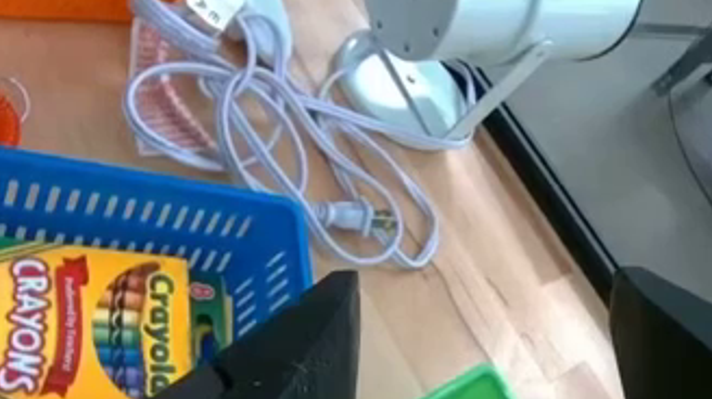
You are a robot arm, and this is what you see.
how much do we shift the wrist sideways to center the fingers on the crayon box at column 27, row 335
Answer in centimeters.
15.1 centimeters left
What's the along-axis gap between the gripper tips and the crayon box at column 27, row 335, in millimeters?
Approximately 112 millimeters
